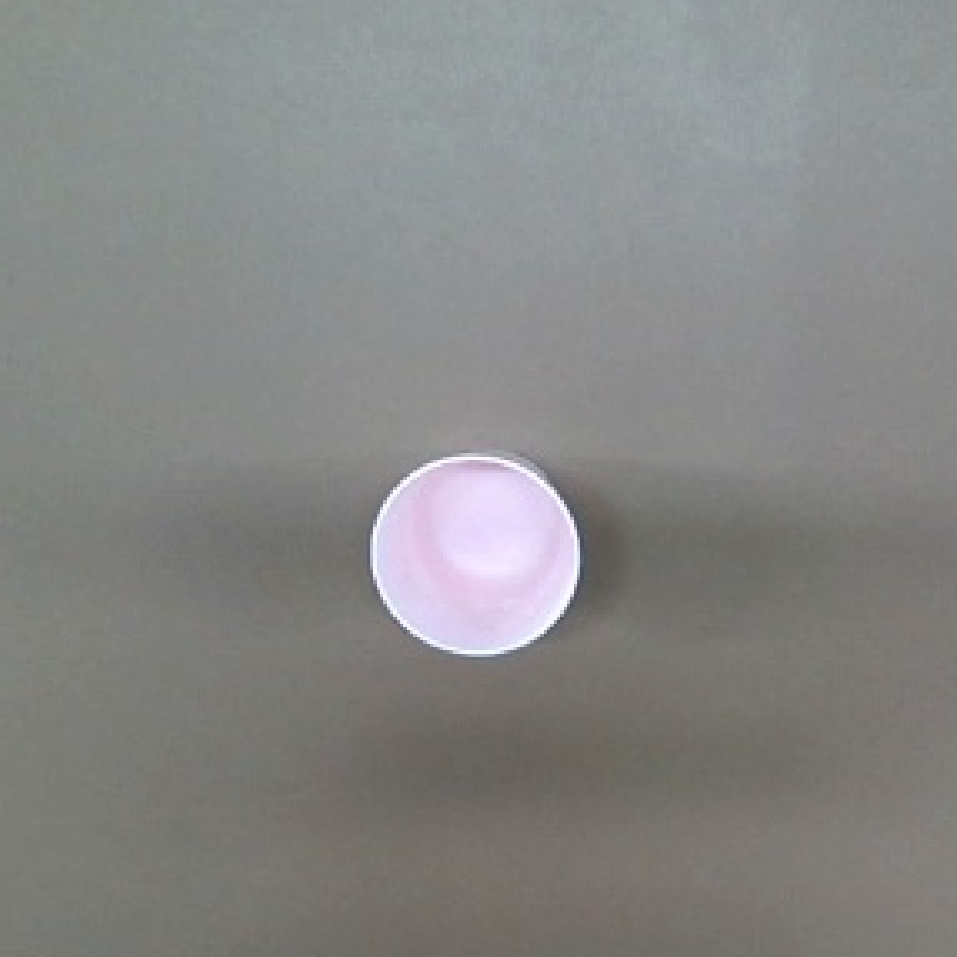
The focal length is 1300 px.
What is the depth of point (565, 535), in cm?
53.0
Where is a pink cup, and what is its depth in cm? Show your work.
Location: (471, 535)
Edge pixels: (371, 555), (578, 555)
Apparent size = 578 - 371 = 207 px
Actual size ≈ 8.2 cm
Distance = focal length × actual size / apparent size = 1300 × 8.2 / 207 = 51.5 cm
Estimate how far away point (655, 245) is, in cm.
52.7
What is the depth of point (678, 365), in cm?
54.2
